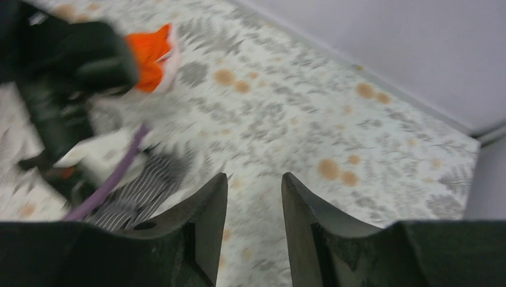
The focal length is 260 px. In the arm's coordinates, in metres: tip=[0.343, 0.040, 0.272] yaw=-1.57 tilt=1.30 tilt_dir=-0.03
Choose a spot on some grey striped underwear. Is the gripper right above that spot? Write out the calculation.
Grey striped underwear: pixel (130, 204)
Going straight down, the gripper lands at: (234, 231)
Error right in the image ≈ -0.158 m
Error up in the image ≈ 0.036 m
Image right, in the arm's axes = (cos(yaw), sin(yaw)) = (cos(-1.57), sin(-1.57)) = (0.001, -1.000)
Image up, in the arm's axes = (-sin(yaw), cos(yaw)) = (1.000, 0.001)
Move = error right * image right + error up * image up = -0.158 * (0.001, -1.000) + 0.036 * (1.000, 0.001) = (0.036, 0.158) m
Goal = tip + move = (0.343, 0.040) + (0.036, 0.158) = (0.379, 0.198) m
Distance to move = sqrt(0.036^2 + 0.158^2) = 0.162 m
Lined up (within 0.02 m)? 0.162 >= 0.02, so no
